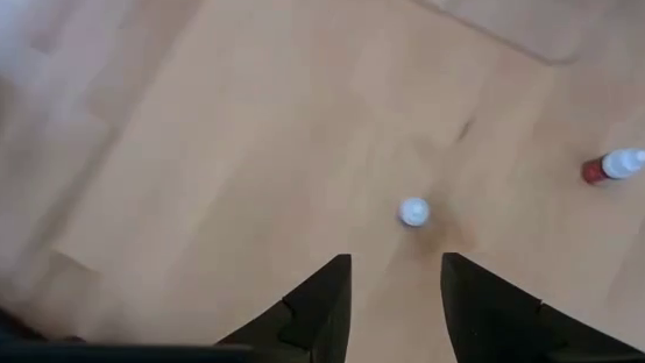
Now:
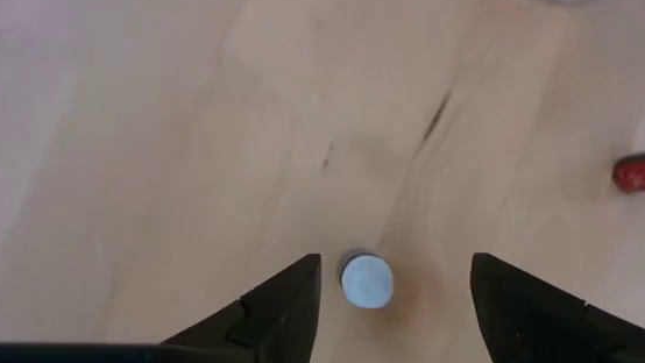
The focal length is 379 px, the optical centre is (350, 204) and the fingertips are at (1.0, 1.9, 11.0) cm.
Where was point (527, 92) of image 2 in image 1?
[525, 116]
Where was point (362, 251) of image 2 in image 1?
[414, 200]
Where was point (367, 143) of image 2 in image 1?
[421, 141]
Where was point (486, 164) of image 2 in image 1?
[494, 158]
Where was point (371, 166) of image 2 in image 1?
[423, 154]
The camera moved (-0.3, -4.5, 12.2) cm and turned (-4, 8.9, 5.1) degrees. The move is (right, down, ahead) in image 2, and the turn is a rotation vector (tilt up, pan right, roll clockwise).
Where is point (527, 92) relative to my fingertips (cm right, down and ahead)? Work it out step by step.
Match in image 1: (525, 116)
Lens distortion: small
Without the rotation = (525, 116) rotated by (4, -8.9, -5.1) degrees = (451, 81)
Parallax in x = 451 - 527 = -76 px
Pixels from centre = 451 - 350 = 101 px
Depth = (focal length * move right - pixels from centre * move ahead) / parallax = (379 * (-0.3) - 101 * 12.2) / (-76) = (-113.7 - 1232.2) / (-76) = -1345.9 / (-76) = 17.7 cm
Right of the camera = (x - centre x) * depth / focal length = (527 - 350) * 17.7 / 379 = 8.3 cm
Down from the camera = (y - centre y) * depth / focal length = (92 - 204) * 17.7 / 379 = -5.2 cm
From the fingertips = (right, down, depth) - fingertips = (8.3, -5.2, 17.7) - (1.0, 1.9, 11.0) = (7.3, -7.1, 6.7) cm
Between the fingers? no
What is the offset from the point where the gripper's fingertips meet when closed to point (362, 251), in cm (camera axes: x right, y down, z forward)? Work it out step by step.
Match in image 1: (414, 200)
Lens distortion: small
Without the rotation = (414, 200) rotated by (4, -8.9, -5.1) degrees = (353, 171)
Parallax in y = 171 - 251 = -80 px
Pixels from centre = 171 - 204 = -33 px
Depth = (focal length * move down - pixels from centre * move ahead) / parallax = (379 * (-4.5) - (-33) * 12.2) / (-80) = (-1705.5 - (-402.6)) / (-80) = -1302.9 / (-80) = 16.3 cm
Right of the camera = (x - centre x) * depth / focal length = (362 - 350) * 16.3 / 379 = 0.5 cm
Down from the camera = (y - centre y) * depth / focal length = (251 - 204) * 16.3 / 379 = 2.0 cm
From the fingertips = (right, down, depth) - fingertips = (0.5, 2.0, 16.3) - (1.0, 1.9, 11.0) = (-0.5, 0.1, 5.3) cm
Between the fingers? no
